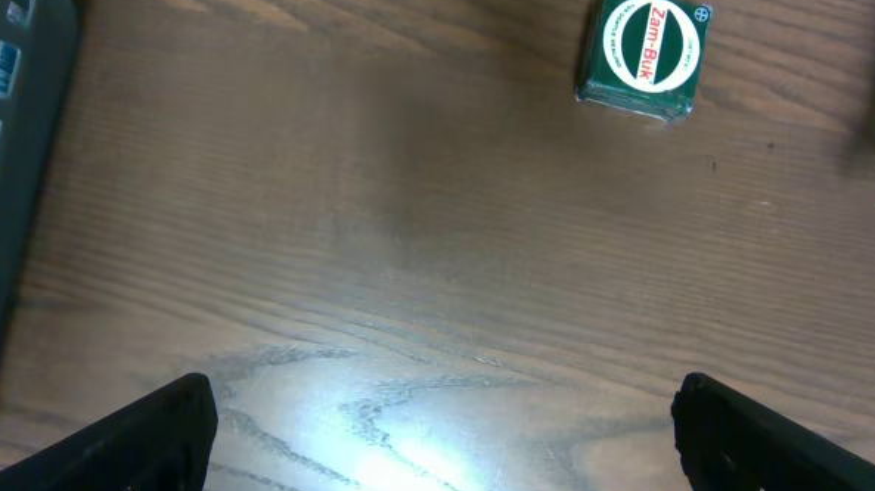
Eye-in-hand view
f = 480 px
If this photo were printed on thin paper and viewed from the printed side, on which side would the dark green box at pixel <645, 52> be: left or right?
right
Were the black barcode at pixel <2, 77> exchanged with an item placed at the very middle of the picture, in which direction, right or left, would the black barcode be carried?
right
